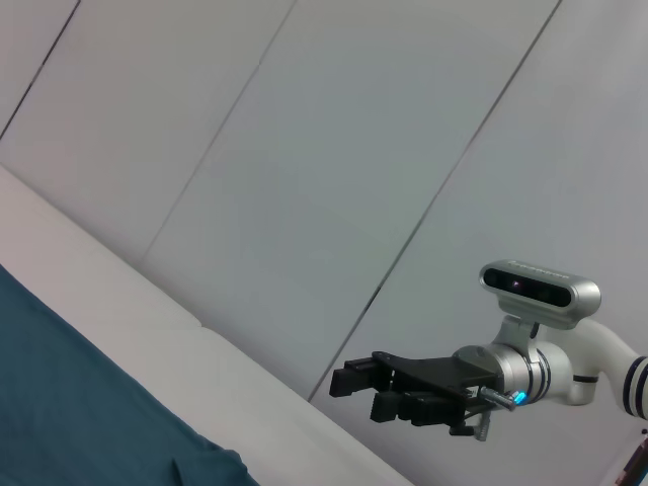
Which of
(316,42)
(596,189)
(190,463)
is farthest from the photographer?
(316,42)

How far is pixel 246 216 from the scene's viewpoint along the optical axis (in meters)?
1.029

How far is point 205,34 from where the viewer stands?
109.2 cm

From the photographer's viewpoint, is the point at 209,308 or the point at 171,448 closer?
the point at 171,448

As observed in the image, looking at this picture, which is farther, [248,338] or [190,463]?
[248,338]

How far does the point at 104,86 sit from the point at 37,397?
2.550 ft

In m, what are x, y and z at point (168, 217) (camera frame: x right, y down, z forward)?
(-0.258, -0.052, 1.073)

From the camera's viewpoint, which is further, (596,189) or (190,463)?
(596,189)

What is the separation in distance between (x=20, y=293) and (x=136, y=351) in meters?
0.140

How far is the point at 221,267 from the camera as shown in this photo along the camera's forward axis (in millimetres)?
1032

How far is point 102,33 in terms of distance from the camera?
3.784 feet

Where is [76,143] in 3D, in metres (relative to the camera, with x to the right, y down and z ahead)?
(-0.443, -0.192, 1.145)

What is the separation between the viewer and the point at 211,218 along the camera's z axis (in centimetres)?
104.8

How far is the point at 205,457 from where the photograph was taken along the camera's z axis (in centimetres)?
54.3

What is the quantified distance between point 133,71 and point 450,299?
0.695 meters

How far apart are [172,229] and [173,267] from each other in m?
0.067

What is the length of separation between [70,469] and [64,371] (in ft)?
0.493

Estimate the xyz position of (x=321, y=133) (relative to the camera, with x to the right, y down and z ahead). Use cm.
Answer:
(0.7, -18.6, 100.4)

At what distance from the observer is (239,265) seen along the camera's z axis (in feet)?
3.354

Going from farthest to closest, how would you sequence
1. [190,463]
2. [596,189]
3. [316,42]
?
[316,42] > [596,189] > [190,463]

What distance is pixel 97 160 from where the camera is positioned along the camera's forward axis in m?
1.128

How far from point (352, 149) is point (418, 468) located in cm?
49.2

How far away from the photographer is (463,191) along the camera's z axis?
920mm
